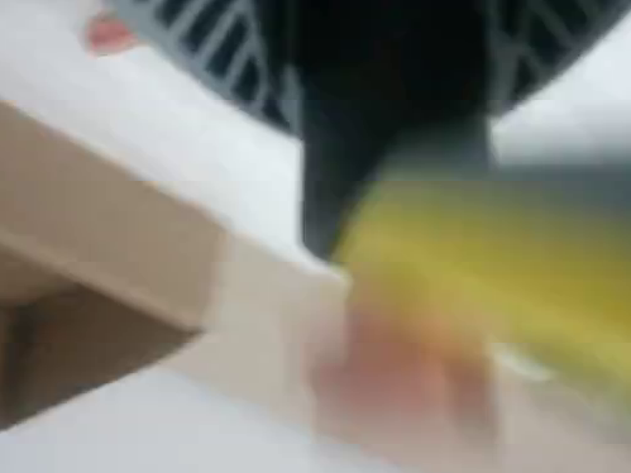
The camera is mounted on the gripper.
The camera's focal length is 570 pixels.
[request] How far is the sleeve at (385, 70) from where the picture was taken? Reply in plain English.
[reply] 12.4 cm.
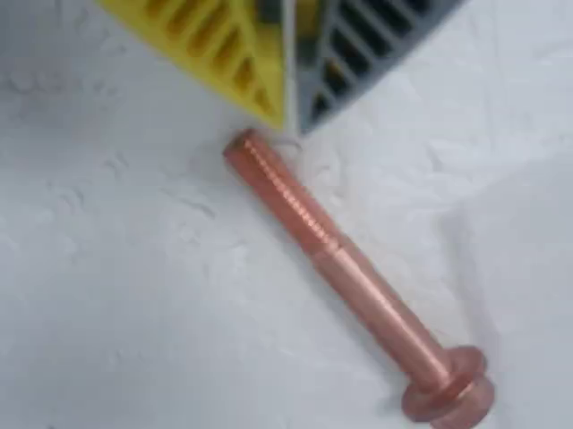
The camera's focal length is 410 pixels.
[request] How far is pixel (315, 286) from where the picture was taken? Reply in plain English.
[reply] 13.4 cm.
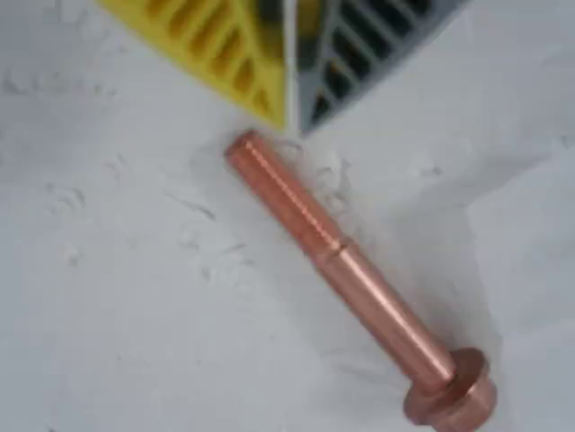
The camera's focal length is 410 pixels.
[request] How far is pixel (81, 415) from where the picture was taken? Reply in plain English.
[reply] 15.9 cm.
